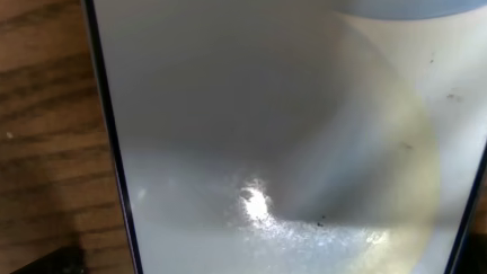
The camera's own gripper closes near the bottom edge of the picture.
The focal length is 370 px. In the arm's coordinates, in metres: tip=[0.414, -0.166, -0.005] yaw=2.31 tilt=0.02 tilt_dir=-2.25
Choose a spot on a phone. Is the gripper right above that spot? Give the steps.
Phone: pixel (310, 55)
Where the gripper would land: (256, 266)
Offset right in the image ~ 0.010 m
Offset up in the image ~ 0.057 m
Image right, in the arm's axes = (cos(yaw), sin(yaw)) = (cos(2.31), sin(2.31)) = (-0.674, 0.739)
Image up, in the arm's axes = (-sin(yaw), cos(yaw)) = (-0.739, -0.674)
Move = offset right * image right + offset up * image up = 0.010 * (-0.674, 0.739) + 0.057 * (-0.739, -0.674) = (-0.049, -0.031) m
Target = tip + move = (0.414, -0.166) + (-0.049, -0.031) = (0.365, -0.197) m
Distance to move = sqrt((-0.049)**2 + (-0.031)**2) = 0.058 m
Lined up (within 0.02 m)? 0.058 >= 0.02, so no
